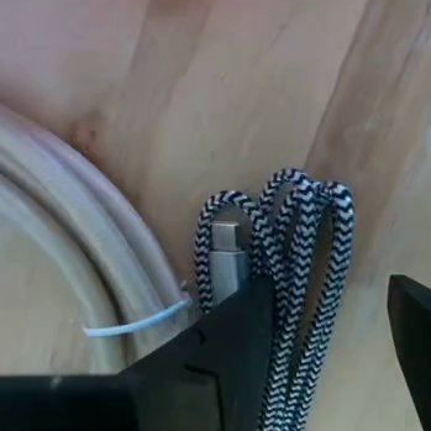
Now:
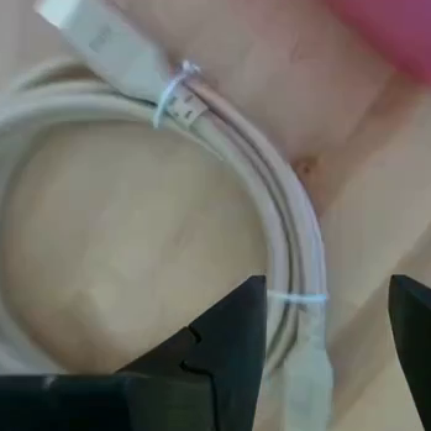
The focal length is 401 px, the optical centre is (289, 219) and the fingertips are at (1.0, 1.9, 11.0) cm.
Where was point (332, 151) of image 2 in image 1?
[121, 89]
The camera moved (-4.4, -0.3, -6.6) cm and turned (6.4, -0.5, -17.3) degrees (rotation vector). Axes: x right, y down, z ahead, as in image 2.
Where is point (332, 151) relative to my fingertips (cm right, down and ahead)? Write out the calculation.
Match in image 1: (121, 89)
Lens distortion: small
With the camera's turn undone = (121, 89) rotated by (-6.4, 0.5, 17.3) degrees = (169, 95)
Parallax in x = 169 − 332 = -163 px
Pixels from centre = 169 − 289 = -120 px
Depth = (focal length × move right − pixels from centre × move ahead) ÷ parallax = (401 × (-4.4) − (-120) × (-6.6)) ÷ (-163) = (-1764.4 − 792) ÷ (-163) = -2556.4 ÷ (-163) = 15.7 cm
Right of the camera = (x − centre x) × depth ÷ focal length = (332 − 289) × 15.7 ÷ 401 = 1.7 cm
Down from the camera = (y − centre y) × depth ÷ focal length = (151 − 219) × 15.7 ÷ 401 = -2.7 cm
From the fingertips = (right, down, depth) − fingertips = (1.7, -2.7, 15.7) − (1.0, 1.9, 11.0) = (0.7, -4.6, 4.7) cm
Between the fingers? no
